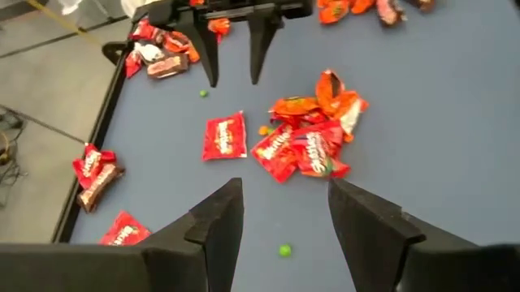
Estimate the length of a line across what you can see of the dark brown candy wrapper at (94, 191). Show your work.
True size ~ 8.8 cm
Edges: (82, 207), (115, 164)
Size in pixels = sqrt((115 - 82)**2 + (207 - 164)**2) = 54 px
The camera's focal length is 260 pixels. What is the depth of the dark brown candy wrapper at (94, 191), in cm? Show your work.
Distance from the camera = focal length * true size / size in pixels = 260 * 8.8 / 54 = 42.4 cm
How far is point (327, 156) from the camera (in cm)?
33.2
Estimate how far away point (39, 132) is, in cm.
222.0
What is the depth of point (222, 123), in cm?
44.4
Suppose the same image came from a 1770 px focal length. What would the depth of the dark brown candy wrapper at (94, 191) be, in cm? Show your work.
Distance from the camera = focal length * true size / size in pixels = 1770 * 8.8 / 54 = 288.4 cm
